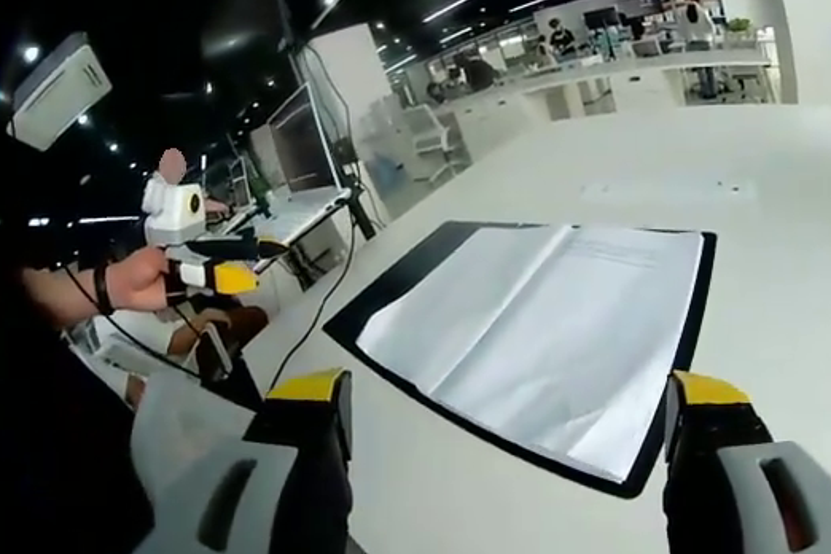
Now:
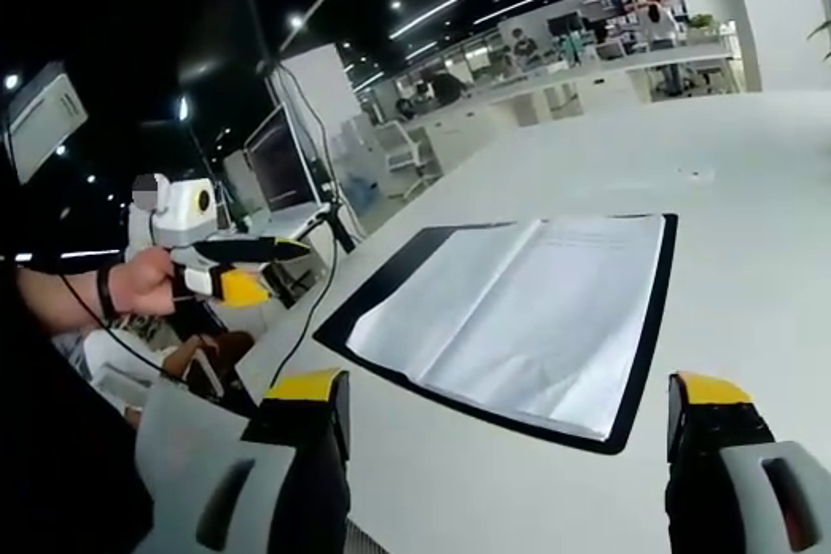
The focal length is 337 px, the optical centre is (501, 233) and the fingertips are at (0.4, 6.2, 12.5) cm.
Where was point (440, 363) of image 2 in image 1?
[453, 377]
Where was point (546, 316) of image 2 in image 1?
[572, 337]
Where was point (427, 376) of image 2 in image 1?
[439, 390]
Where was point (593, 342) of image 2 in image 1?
[619, 374]
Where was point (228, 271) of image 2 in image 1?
[221, 263]
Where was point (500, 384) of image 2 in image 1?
[517, 410]
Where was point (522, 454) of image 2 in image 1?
[535, 486]
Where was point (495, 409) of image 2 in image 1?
[510, 437]
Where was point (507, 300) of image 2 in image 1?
[530, 312]
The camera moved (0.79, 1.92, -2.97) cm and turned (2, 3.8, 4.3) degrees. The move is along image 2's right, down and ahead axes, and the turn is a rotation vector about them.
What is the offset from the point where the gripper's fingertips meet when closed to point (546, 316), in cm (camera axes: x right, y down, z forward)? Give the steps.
Match in image 1: (572, 337)
Lens distortion: too large to triangulate
Depth by eye: about 32.9 cm
Right of the camera: about 4.6 cm
Down from the camera: about 8.3 cm
From the fingertips = (right, down, depth) - fingertips = (4.6, 8.3, 32.9) - (0.4, 6.2, 12.5) = (4.2, 2.1, 20.4) cm
Between the fingers? no
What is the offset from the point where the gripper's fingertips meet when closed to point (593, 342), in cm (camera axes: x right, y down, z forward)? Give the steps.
Match in image 1: (619, 374)
Lens distortion: too large to triangulate
Depth by eye: about 27.4 cm
Right of the camera: about 8.0 cm
Down from the camera: about 9.5 cm
From the fingertips = (right, down, depth) - fingertips = (8.0, 9.5, 27.4) - (0.4, 6.2, 12.5) = (7.6, 3.3, 14.9) cm
Between the fingers? no
